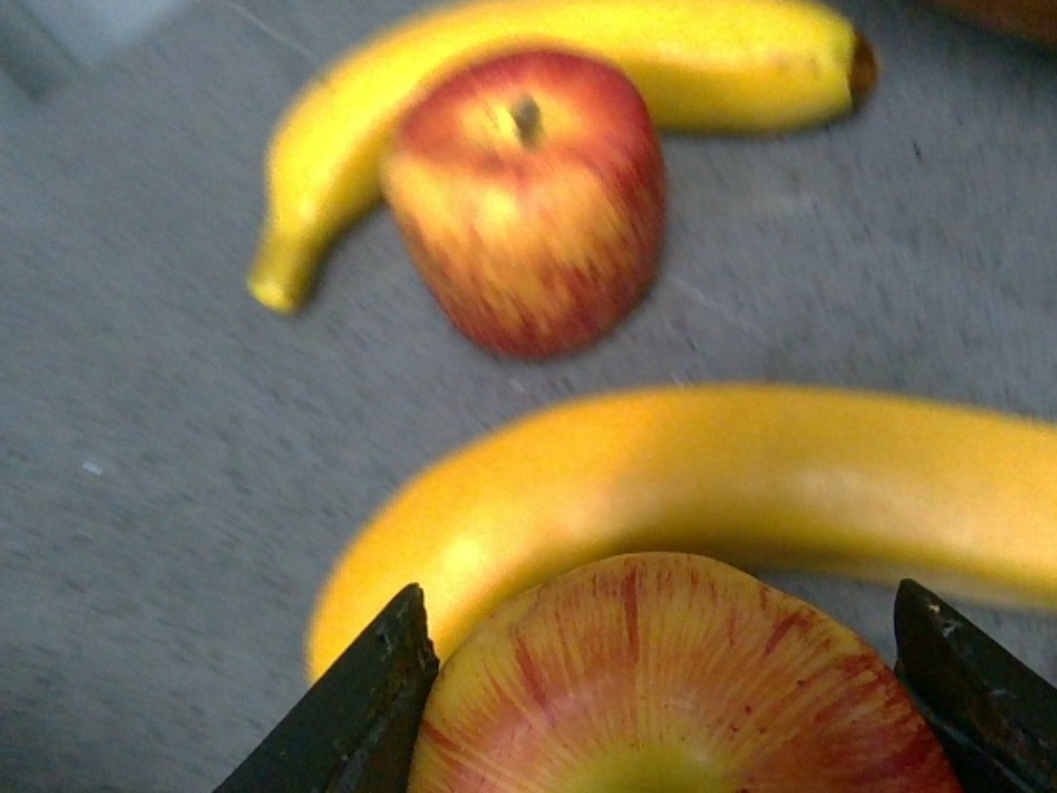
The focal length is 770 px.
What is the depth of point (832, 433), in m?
0.149
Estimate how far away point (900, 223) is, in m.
0.211
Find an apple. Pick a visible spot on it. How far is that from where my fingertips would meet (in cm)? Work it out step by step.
Where the fingertips would meet: pixel (643, 596), depth ≈ 10.2 cm
Apple: pixel (682, 732), depth ≈ 7.5 cm
Ahead = object depth − fingertip depth = 7.5 − 10.2 = -2.7 cm
Right of the fingertips ≈ 0.2 cm
Down from the fingertips ≈ 0.8 cm
Total distance = √(ahead² + right² + down²) = √((-2.7)² + 0.2² + 0.8²) = 2.8 cm
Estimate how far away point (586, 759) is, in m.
0.076
